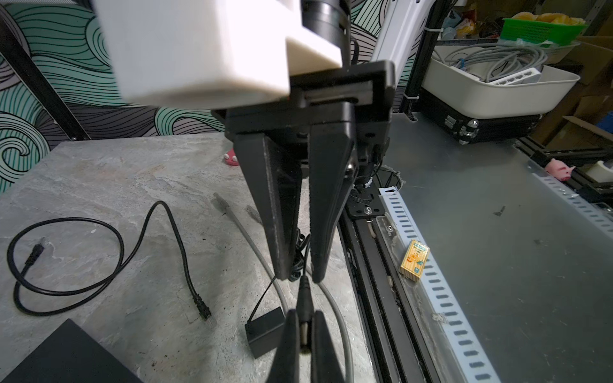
Question: camera to the barrel plug at 303,311 distance pls
(Unit: inches) A rough figure will do.
Answer: The camera is 4 inches from the barrel plug at 303,311.

Question: Between point 383,91 and point 465,122, how much farther out is the latter? (Unit: inches) A rough figure will do.
Answer: Around 17 inches, I think.

Question: What's the camera's distance to point 254,71? (Unit: inches) A rough figure will do.
Answer: Around 2 inches.

Question: What's the distance to point 245,126 from the camera position? (Unit: inches) A rough figure will do.
Answer: Point 245,126 sits about 5 inches away.

Question: Point 146,323 and point 450,128: which is further from the camera?
Answer: point 450,128

Question: depth from camera for point 202,303
(Unit: inches) A rough figure will do.
Answer: I'd estimate 11 inches.

